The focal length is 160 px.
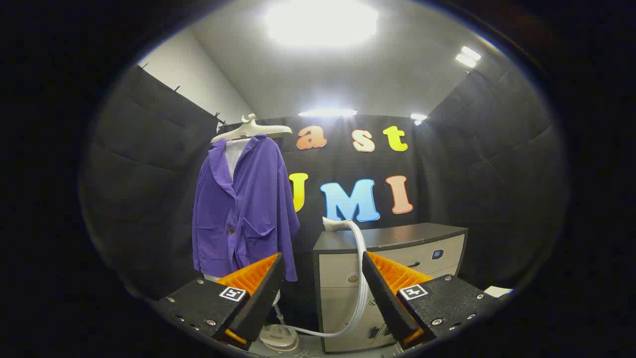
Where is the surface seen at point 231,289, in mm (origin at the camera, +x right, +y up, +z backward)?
(-54, -70, -65)

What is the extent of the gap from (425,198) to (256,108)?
3256 mm

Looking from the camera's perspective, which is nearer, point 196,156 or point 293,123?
point 196,156

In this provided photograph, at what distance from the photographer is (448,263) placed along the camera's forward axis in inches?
13.65

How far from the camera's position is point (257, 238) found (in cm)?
44.3

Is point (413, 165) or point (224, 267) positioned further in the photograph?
point (413, 165)

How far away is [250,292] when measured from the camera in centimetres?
7.6

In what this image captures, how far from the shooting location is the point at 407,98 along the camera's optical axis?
222.5 cm

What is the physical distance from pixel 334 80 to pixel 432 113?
1.782 metres

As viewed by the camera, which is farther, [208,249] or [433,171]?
[433,171]

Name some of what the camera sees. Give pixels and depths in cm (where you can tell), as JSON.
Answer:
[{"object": "dark-topped cabinet", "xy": [417, 254], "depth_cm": 37.4}, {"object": "white wall", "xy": [194, 79]}, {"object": "black cloth wall", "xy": [476, 169]}]

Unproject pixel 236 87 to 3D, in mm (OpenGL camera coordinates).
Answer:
(-1497, 1932, -2017)

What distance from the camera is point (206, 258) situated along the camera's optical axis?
1.298ft

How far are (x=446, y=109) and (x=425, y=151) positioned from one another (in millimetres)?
431

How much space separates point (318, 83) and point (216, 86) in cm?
160.4

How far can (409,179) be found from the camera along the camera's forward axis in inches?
39.71

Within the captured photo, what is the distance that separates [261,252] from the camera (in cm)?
43.0

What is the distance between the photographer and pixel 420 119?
1.103m
